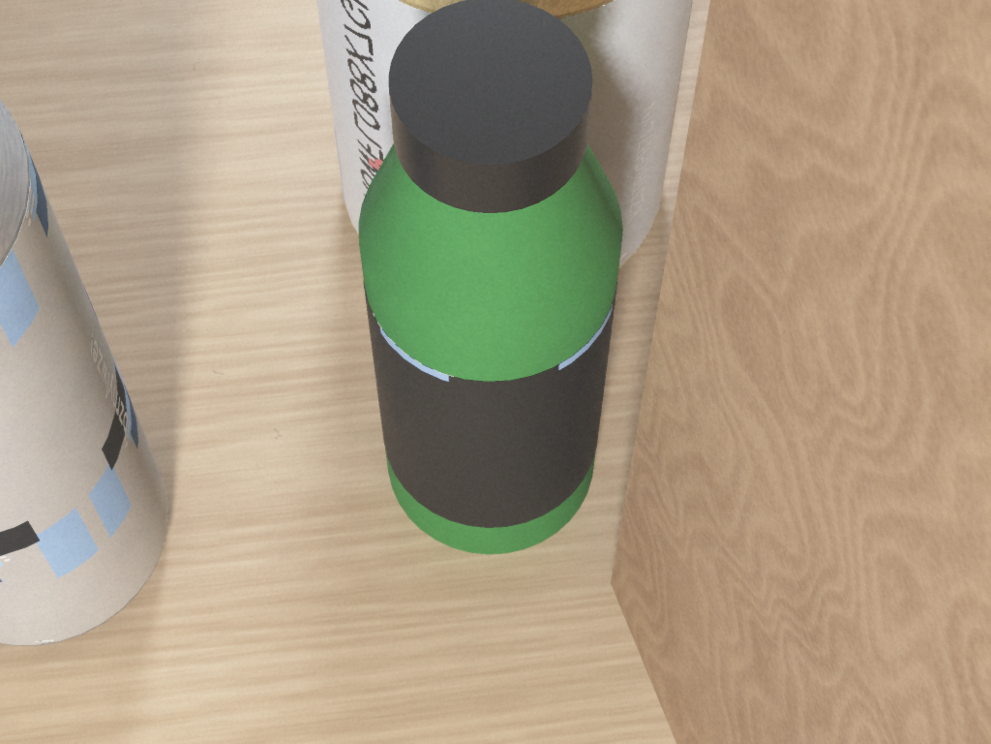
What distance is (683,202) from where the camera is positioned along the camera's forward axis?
234 millimetres

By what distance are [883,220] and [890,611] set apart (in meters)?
0.054

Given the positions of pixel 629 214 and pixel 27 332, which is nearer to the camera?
pixel 27 332

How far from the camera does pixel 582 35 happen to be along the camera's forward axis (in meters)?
0.309

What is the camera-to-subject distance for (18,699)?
14.03 inches

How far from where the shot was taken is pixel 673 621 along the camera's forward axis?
0.321m

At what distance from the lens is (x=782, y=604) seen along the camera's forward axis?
248 mm

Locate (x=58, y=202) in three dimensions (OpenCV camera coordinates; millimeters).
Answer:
(-101, -39, 410)

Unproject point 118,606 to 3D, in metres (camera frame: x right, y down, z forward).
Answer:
(-0.076, 0.047, 0.358)

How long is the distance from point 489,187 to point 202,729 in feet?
0.485

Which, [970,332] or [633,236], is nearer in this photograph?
[970,332]

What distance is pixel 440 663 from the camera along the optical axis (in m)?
0.360

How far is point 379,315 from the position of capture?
0.985ft

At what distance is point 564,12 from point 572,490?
102mm

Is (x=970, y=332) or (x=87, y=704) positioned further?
(x=87, y=704)

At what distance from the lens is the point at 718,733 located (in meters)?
0.313

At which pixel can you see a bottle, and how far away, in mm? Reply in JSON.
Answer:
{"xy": [490, 276], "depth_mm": 277}

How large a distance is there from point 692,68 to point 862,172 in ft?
0.853
